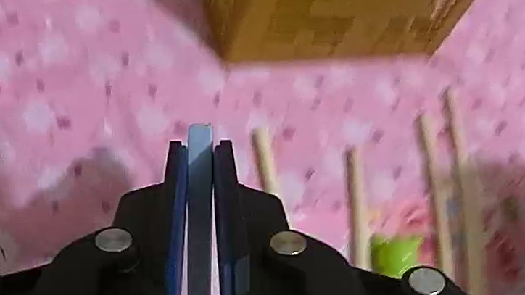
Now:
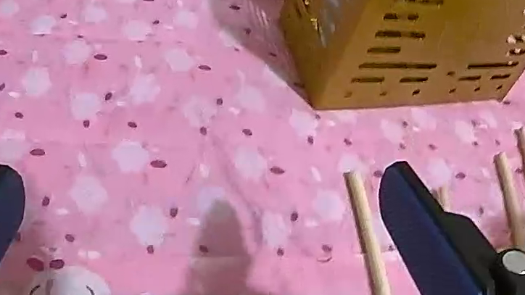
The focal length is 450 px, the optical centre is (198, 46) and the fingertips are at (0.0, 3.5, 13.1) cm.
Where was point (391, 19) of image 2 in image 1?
out of view
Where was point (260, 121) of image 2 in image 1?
[167, 78]
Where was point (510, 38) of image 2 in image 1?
out of view
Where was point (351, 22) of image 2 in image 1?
out of view
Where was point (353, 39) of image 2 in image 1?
out of view
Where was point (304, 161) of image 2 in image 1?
[209, 119]
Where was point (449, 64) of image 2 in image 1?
[367, 22]
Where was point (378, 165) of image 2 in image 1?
[288, 124]
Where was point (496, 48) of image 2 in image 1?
[418, 6]
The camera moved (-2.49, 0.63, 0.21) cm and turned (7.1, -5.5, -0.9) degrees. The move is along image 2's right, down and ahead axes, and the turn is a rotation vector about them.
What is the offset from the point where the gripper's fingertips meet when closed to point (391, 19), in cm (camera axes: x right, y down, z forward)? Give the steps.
In image 1: out of view, so can't triangulate
Estimated depth: about 18.9 cm
Right of the camera: about 8.6 cm
Down from the camera: about -1.2 cm
From the fingertips = (right, down, depth) - fingertips = (8.6, -1.2, 18.9) - (0.0, 3.5, 13.1) = (8.6, -4.7, 5.8) cm
Between the fingers? no
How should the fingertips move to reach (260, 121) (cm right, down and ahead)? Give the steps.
In image 1: (167, 78)
Lens distortion: small
Corrected for the turn = (167, 78) rotated by (-7.1, 5.5, 0.9) degrees = (209, 135)
Disparity in x = 209 - 260 = -51 px
Pixels from centre = 209 - 198 = 11 px
Depth = (focal length * move right - pixels from centre * move ahead) / disparity = (450 * (-2.49) - 11 * 0.21) / (-51) = (-1120.5 - 2.31) / (-51) = -1122.81 / (-51) = 22.0 cm
Right of the camera = (x - centre x) * depth / focal length = (260 - 198) * 22.0 / 450 = 3.0 cm
Down from the camera = (y - centre y) * depth / focal length = (121 - 46) * 22.0 / 450 = 3.7 cm
From the fingertips = (right, down, depth) - fingertips = (3.0, 3.7, 22.0) - (0.0, 3.5, 13.1) = (3.0, 0.2, 8.9) cm
Between the fingers? no
